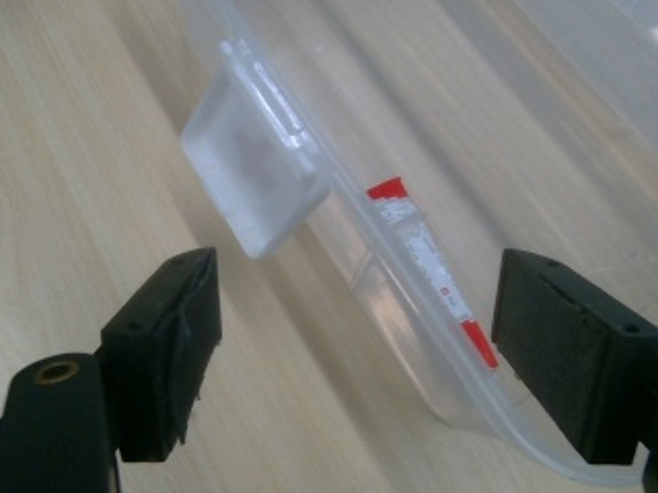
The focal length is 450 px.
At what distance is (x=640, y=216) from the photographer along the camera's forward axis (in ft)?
0.865

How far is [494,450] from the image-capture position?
21.9 centimetres

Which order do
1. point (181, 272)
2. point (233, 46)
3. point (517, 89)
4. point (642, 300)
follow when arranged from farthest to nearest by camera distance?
point (517, 89) > point (642, 300) > point (233, 46) > point (181, 272)

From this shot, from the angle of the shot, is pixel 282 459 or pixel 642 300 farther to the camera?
pixel 642 300

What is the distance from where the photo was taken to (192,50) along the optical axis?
274mm

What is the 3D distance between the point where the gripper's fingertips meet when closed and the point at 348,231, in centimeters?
13.5

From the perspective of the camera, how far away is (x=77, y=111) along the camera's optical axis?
256 mm

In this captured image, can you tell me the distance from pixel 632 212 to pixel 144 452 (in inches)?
11.33

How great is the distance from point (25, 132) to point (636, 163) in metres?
0.362

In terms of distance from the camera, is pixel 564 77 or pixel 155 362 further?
pixel 564 77

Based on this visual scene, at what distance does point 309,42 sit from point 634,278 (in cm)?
23.6

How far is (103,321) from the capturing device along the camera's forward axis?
0.221 m

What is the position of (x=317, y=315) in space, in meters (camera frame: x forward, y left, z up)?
(0.231, 0.006, -0.036)

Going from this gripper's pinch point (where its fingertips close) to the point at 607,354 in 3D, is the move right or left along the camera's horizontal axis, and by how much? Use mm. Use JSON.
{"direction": "right", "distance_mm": 38}

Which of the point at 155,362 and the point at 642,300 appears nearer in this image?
the point at 155,362

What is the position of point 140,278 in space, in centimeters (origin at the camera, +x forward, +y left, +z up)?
(23.0, 9.8, -1.7)

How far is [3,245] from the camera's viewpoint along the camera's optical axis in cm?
23.0

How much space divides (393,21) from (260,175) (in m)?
0.180

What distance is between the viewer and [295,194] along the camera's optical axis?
161mm

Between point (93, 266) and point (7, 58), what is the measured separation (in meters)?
0.147

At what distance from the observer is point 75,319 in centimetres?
22.1

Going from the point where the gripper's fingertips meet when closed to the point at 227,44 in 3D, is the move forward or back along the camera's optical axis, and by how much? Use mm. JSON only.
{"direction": "forward", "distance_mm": 48}

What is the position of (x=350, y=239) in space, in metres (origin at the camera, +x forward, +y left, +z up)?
(0.245, -0.011, 0.004)

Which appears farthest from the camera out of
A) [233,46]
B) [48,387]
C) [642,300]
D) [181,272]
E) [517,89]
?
[517,89]

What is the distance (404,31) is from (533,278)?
248 millimetres

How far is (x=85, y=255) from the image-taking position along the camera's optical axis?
0.760ft

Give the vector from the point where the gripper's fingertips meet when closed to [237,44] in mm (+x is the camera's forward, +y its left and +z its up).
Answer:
(48, 39, 80)
